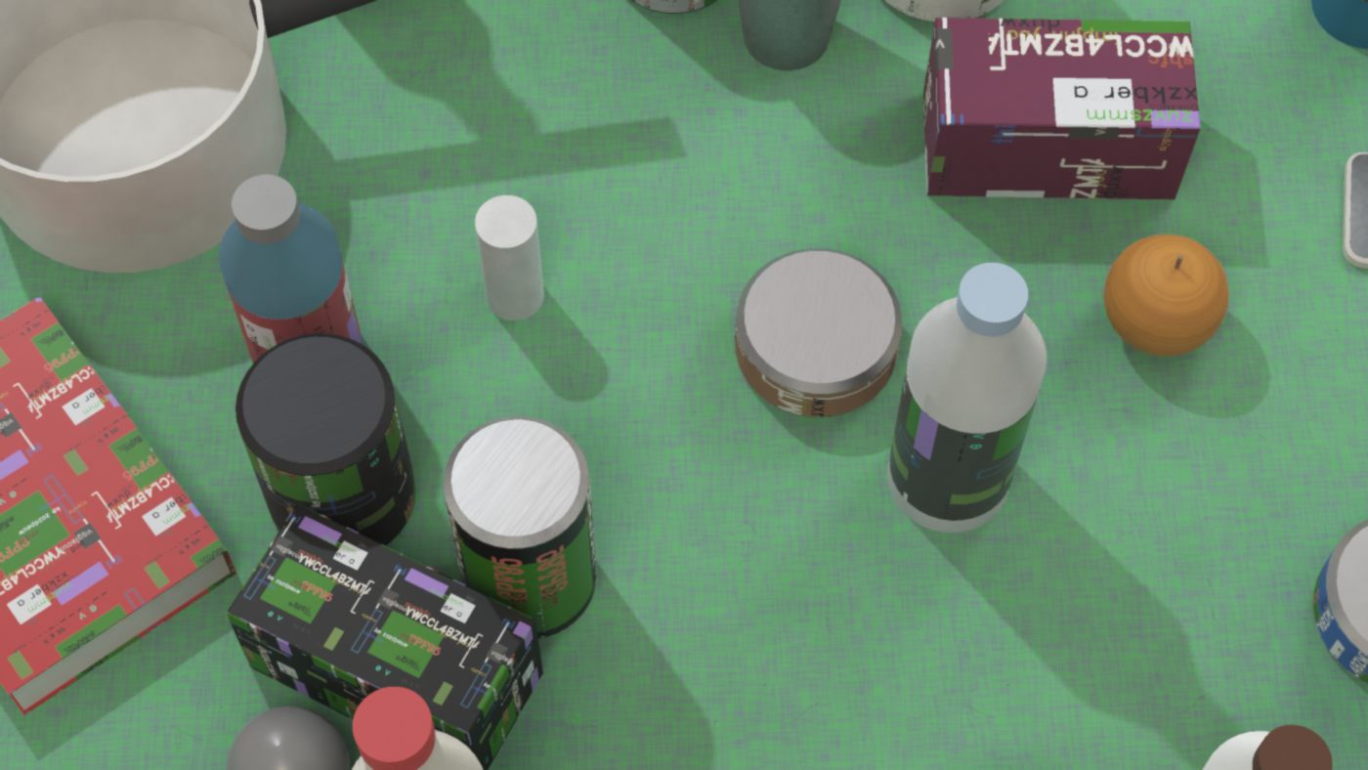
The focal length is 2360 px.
**Work out how far the box at pixel <384, 631> is from the cylinder at pixel <510, 257>.**
They're about 209 mm apart.

**Could you estimate how far the can at pixel <818, 332> is from the camera?**
Roughly 1197 mm.

**i need the depth for the box at pixel <384, 631>**
Close to 1082 mm.

**In this picture, how far from the camera is the bottle at pixel <966, 403>?**
Depth: 1064 mm.

**In three-dimensional space, how far apart are the bottle at pixel <966, 403> and the can at pixel <818, 332>?**
About 150 mm, straight-line.

